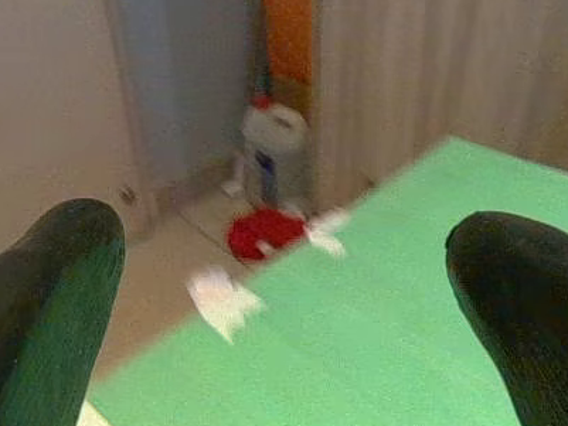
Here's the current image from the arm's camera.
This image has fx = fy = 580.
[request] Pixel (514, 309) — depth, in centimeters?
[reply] Estimated at 8.7 centimeters.
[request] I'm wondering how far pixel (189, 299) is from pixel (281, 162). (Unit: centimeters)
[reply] ~71.4 centimeters
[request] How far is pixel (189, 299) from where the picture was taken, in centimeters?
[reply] Around 44.8 centimeters.
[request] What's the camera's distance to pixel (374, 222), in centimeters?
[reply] 51.7 centimeters from the camera.
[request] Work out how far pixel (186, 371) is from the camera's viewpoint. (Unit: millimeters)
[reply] I'd estimate 395 millimeters.
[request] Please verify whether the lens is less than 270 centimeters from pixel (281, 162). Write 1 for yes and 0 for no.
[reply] 1
